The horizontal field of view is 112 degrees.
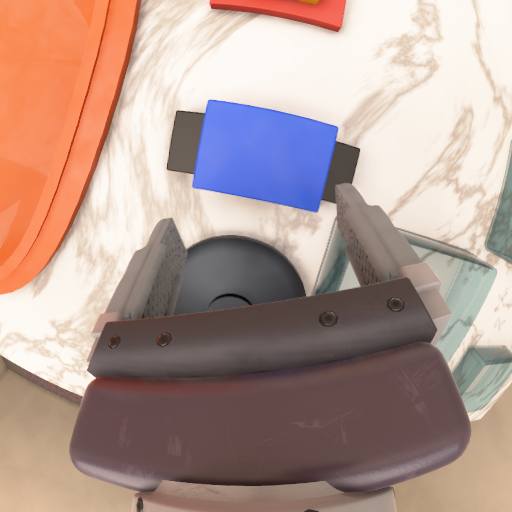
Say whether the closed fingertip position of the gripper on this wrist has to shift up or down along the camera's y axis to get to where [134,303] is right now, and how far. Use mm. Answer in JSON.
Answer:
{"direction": "down", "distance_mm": 40}

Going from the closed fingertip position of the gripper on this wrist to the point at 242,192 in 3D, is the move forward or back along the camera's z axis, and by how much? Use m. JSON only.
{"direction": "forward", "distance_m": 0.042}

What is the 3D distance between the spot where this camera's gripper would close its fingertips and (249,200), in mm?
129

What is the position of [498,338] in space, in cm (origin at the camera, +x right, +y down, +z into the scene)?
(50.4, 17.1, 36.2)

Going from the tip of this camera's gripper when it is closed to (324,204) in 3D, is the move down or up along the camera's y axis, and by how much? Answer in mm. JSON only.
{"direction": "up", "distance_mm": 35}

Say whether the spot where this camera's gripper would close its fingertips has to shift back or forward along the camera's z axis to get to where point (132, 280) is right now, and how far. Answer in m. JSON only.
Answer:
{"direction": "back", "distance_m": 0.046}

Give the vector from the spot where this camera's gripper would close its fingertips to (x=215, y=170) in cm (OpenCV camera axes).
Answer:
(-3.0, -4.3, 3.5)

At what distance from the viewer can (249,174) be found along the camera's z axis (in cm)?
18.9

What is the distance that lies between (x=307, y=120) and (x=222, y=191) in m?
0.083

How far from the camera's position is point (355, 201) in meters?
0.119

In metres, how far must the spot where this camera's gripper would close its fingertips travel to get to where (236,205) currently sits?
0.131

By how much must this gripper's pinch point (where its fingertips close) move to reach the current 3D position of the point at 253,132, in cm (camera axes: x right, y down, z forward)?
(-0.2, -6.9, 2.5)

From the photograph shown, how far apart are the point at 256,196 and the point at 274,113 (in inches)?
2.53

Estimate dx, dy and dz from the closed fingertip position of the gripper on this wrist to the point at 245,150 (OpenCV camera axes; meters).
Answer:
(-0.008, -0.056, 0.030)

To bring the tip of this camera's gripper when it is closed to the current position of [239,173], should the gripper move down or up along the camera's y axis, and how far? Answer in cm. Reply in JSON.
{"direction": "up", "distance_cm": 4.0}

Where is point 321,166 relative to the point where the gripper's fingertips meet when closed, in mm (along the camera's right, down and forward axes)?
(49, -46, 33)

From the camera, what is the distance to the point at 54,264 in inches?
12.10

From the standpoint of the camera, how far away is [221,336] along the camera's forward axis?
0.063 metres

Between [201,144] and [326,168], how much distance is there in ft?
0.312

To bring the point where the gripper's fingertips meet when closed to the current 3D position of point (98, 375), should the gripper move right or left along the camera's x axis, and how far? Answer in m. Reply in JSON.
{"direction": "left", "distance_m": 0.046}
